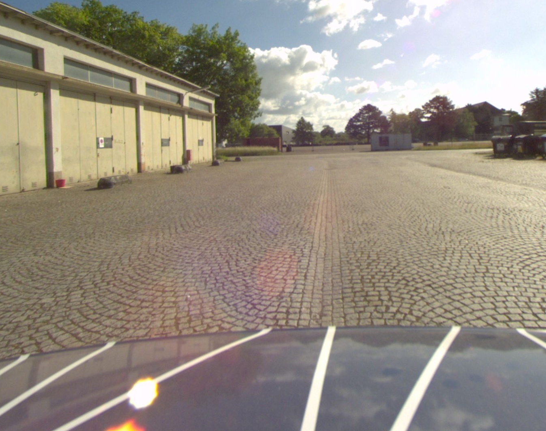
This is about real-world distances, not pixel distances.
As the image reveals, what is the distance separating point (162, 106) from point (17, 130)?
32.2 ft

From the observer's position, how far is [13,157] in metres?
12.7

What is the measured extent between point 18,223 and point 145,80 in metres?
13.1

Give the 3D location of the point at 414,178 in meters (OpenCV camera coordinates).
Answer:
(5.57, -1.39, 13.62)

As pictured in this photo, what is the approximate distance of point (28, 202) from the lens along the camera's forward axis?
40.5ft

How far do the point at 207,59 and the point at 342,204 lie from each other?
110 ft

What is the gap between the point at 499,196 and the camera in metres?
8.91

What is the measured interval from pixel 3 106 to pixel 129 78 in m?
7.07

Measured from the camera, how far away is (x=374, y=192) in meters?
10.8

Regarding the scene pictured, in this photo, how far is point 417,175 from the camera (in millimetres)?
14465

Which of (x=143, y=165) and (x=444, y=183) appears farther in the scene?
(x=143, y=165)

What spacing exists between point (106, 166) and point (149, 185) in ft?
10.6

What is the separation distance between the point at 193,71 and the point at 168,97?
9.90 metres

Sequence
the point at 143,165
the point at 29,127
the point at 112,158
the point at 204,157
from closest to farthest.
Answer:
the point at 29,127 < the point at 112,158 < the point at 143,165 < the point at 204,157

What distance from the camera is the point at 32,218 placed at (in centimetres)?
930

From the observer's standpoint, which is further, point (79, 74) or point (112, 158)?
point (112, 158)

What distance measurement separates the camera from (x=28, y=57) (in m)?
13.3

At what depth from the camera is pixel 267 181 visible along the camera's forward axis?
15462mm

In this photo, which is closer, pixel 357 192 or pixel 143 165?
pixel 357 192

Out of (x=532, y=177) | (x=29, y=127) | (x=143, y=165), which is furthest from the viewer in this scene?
(x=143, y=165)

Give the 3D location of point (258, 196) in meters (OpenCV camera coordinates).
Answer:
(-0.36, -0.63, 11.47)

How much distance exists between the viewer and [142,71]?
19257 mm

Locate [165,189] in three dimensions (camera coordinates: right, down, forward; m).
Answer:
(-3.70, -1.04, 14.03)
